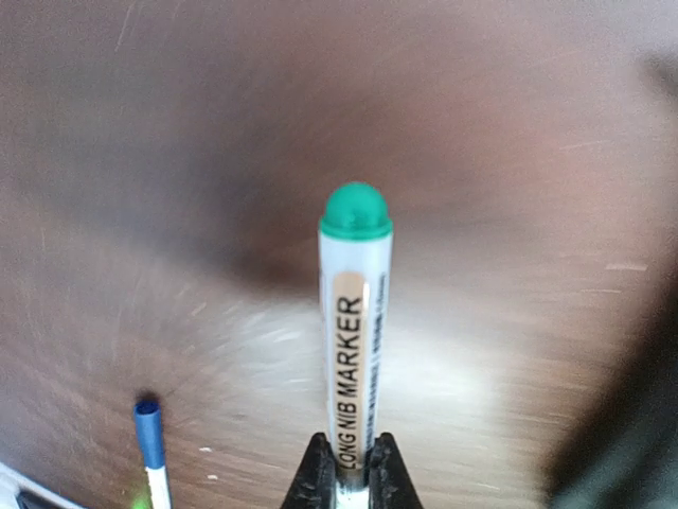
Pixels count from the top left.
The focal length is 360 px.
Query: Compute the norm of the vector from pixel column 620, row 294 to pixel column 245, row 381. [m] Number only.
Result: 0.206
Query: the camera and pixel column 244, row 233 less than 0.075 meters apart?
Result: No.
Query: camera to pixel column 620, row 294 distance pls
[m] Number only.
Result: 0.163
Query: Depth check: is pixel column 274, row 147 in front of pixel column 346, row 405 from the camera's point of view?
Result: No.
Query: what depth is pixel column 499, row 477 at
[m] Number only.
Result: 0.193
